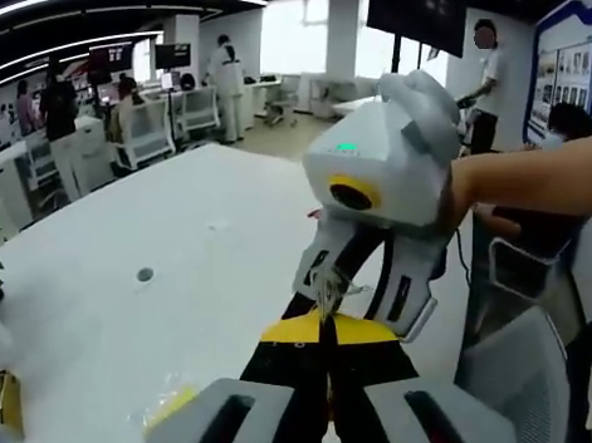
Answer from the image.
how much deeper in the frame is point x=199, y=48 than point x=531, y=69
Roughly 3.18 m.
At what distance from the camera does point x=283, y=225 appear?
Roughly 0.68 m.
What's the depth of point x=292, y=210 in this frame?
Roughly 0.74 m.
